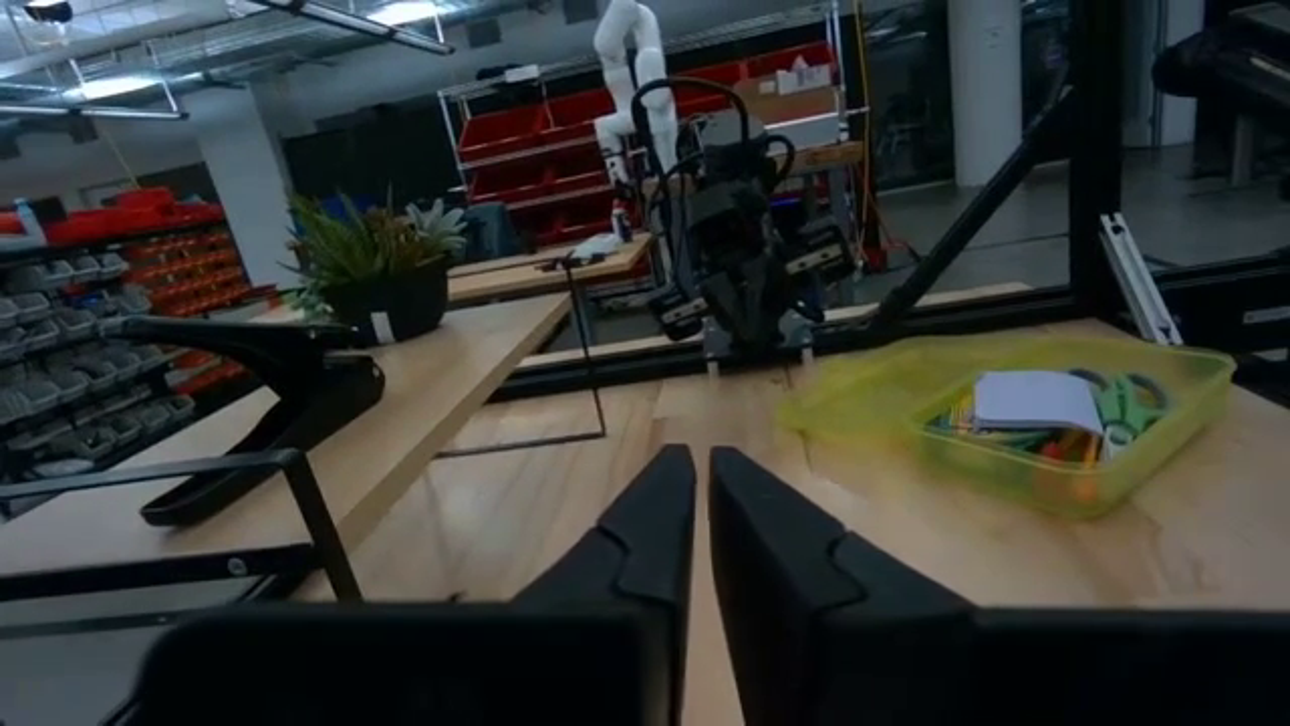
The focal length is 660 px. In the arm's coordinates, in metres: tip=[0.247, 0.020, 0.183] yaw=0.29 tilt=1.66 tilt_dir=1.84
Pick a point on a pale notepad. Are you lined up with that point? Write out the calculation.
Pale notepad: at (1022, 400)
Going straight down, the gripper lands: below the image
Offset right in the image: about 0.233 m
Offset up in the image: about 0.340 m
Image right, in the arm's axes = (cos(yaw), sin(yaw)) = (cos(0.29), sin(0.29)) = (0.958, 0.286)
Image up, in the arm's axes = (-sin(yaw), cos(yaw)) = (-0.286, 0.958)
Move = offset right * image right + offset up * image up = 0.233 * (0.958, 0.286) + 0.340 * (-0.286, 0.958) = (0.126, 0.392) m
Target = tip + move = (0.247, 0.020) + (0.126, 0.392) = (0.373, 0.412) m
Distance to move = sqrt(0.126^2 + 0.392^2) = 0.412 m
Lined up (within 0.02 m)? 0.412 >= 0.02, so no
